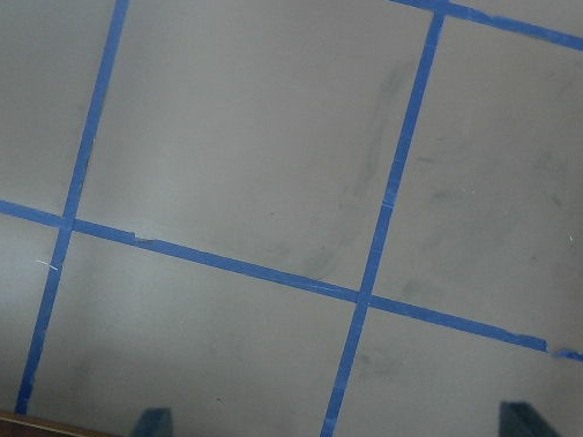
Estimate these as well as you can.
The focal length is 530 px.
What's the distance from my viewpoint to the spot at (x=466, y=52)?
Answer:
Depth: 0.423 m.
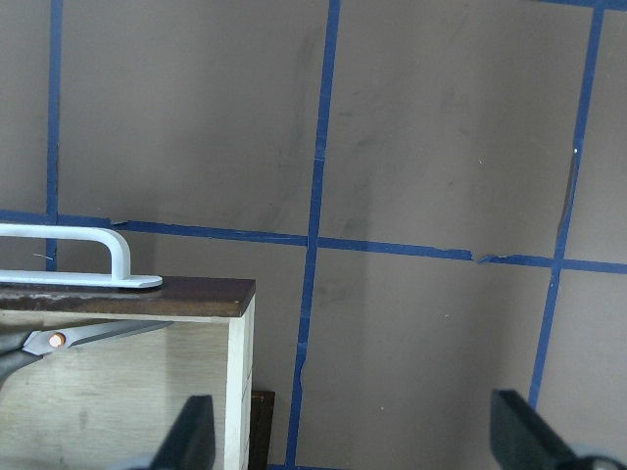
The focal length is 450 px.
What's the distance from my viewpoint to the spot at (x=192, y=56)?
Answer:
Depth: 0.405 m.
